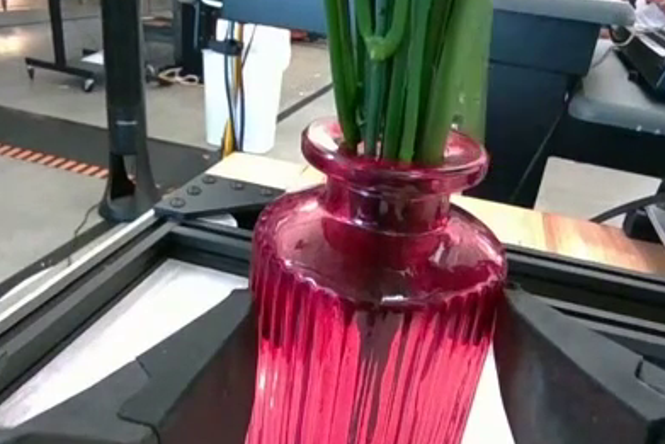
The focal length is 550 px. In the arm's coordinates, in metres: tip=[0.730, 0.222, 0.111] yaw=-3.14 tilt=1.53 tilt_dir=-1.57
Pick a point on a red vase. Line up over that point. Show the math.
Red vase: pixel (371, 351)
Going straight down, the gripper lands at: (372, 313)
Gap right in the picture ~ -0.002 m
Gap up in the picture ~ -0.014 m
Picture right, in the arm's axes = (cos(yaw), sin(yaw)) = (cos(-3.14), sin(-3.14)) = (-1.000, -0.002)
Picture up, in the arm's axes = (-sin(yaw), cos(yaw)) = (0.002, -1.000)
Move = gap right * picture right + gap up * picture up = -0.002 * (-1.000, -0.002) + (-0.014) * (0.002, -1.000) = (0.002, 0.014) m
Goal = tip + move = (0.730, 0.222) + (0.002, 0.014) = (0.732, 0.236) m
Distance to move = sqrt(0.002**2 + 0.014**2) = 0.014 m
Lined up before the move (within 0.02 m)? 0.014 < 0.02, so yes
